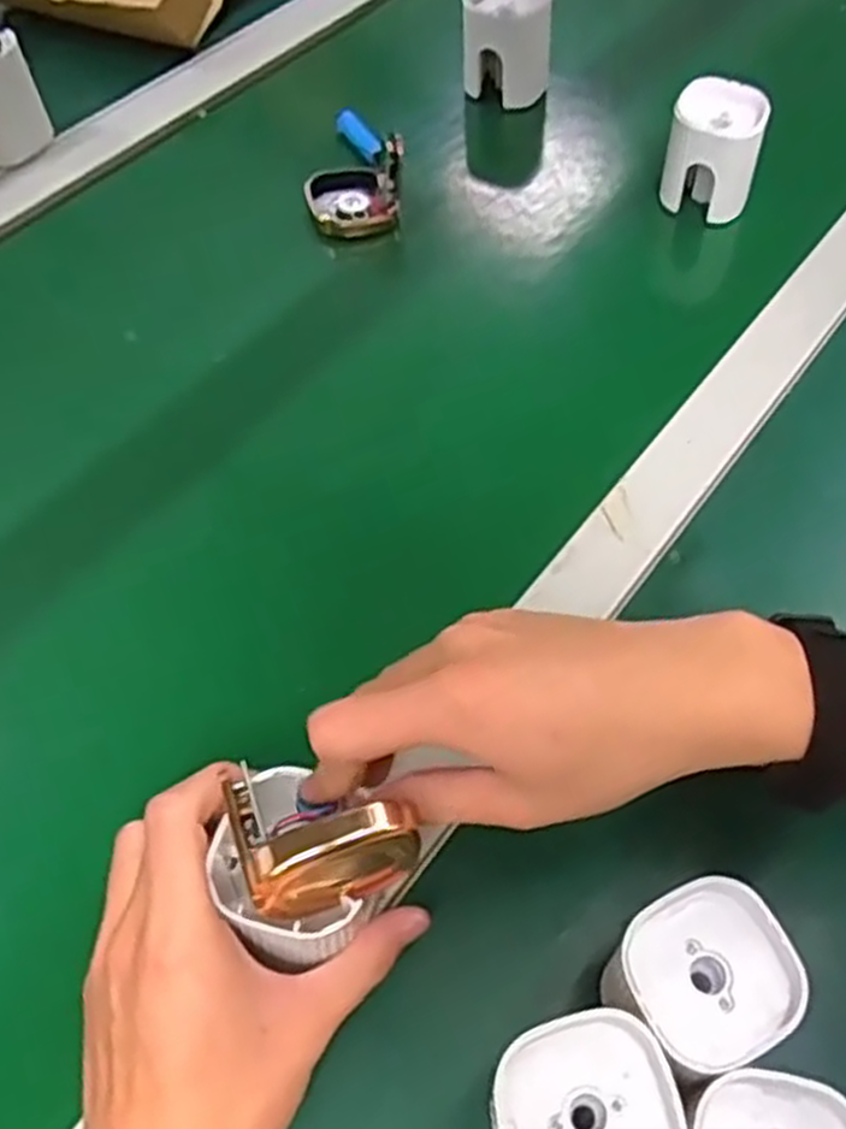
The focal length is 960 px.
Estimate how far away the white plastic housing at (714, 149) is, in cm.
60.7
